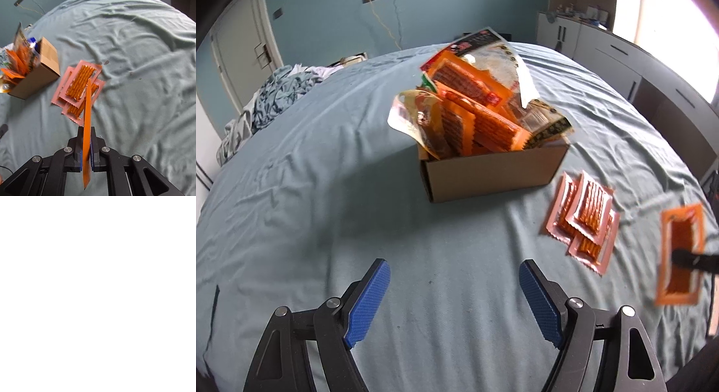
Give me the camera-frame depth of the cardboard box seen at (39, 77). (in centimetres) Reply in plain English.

The cardboard box seen at (39, 77) sits 23.4 centimetres from the camera.

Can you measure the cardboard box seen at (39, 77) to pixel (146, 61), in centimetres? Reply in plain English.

Taking depth into account, the cardboard box seen at (39, 77) and pixel (146, 61) are 26.2 centimetres apart.

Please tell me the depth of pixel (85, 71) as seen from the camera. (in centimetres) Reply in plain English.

Pixel (85, 71) has a depth from the camera of 24.0 centimetres.

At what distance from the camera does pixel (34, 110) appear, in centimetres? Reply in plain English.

Along the camera's viewing axis, pixel (34, 110) is 26.4 centimetres out.

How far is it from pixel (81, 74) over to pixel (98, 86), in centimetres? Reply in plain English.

The distance separating pixel (81, 74) and pixel (98, 86) is roughly 5.4 centimetres.

